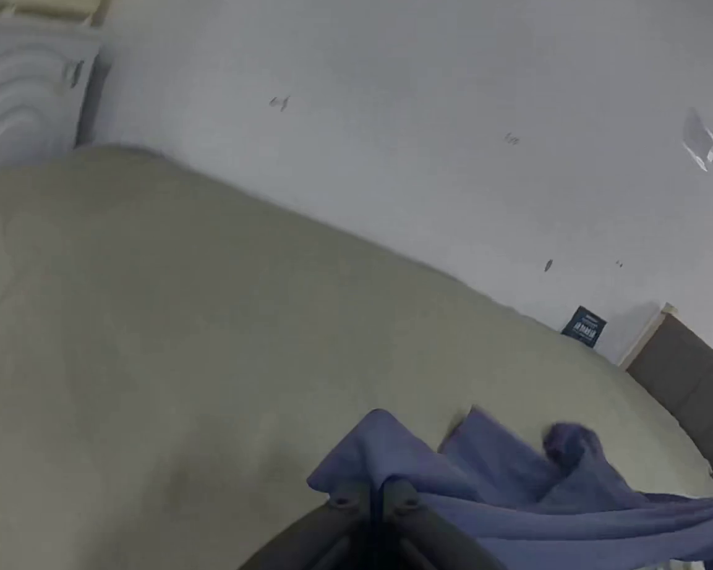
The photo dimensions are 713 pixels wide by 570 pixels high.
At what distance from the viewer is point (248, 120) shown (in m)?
0.928

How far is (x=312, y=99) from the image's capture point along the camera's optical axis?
2.969ft

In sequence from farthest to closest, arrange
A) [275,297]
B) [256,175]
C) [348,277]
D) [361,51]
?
[256,175]
[361,51]
[348,277]
[275,297]

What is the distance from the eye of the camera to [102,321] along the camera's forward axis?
29.5cm

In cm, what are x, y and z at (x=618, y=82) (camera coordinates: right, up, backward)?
(81.3, 69.7, -80.9)

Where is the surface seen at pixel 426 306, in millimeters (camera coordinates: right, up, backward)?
(145, -44, -712)

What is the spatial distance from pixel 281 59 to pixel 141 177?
497 mm

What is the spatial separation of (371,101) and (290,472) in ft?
3.076

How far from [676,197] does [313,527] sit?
153.5 cm

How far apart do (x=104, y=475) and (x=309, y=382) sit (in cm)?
22.0

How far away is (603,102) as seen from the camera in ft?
2.772

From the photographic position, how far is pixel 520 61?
0.828 m

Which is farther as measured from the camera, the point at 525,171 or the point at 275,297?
the point at 525,171

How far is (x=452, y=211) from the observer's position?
1.022 meters

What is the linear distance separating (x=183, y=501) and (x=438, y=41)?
1.099m

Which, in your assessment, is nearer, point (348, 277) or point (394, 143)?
point (348, 277)

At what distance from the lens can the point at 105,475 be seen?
17.7cm

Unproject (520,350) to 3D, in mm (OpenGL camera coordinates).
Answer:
(380, -144, -742)

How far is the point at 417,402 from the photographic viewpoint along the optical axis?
1.321ft

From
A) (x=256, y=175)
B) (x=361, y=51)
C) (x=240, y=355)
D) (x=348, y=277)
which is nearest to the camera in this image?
(x=240, y=355)

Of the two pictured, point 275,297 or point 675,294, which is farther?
point 675,294

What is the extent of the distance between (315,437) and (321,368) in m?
0.101

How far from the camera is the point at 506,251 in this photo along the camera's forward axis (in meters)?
1.064
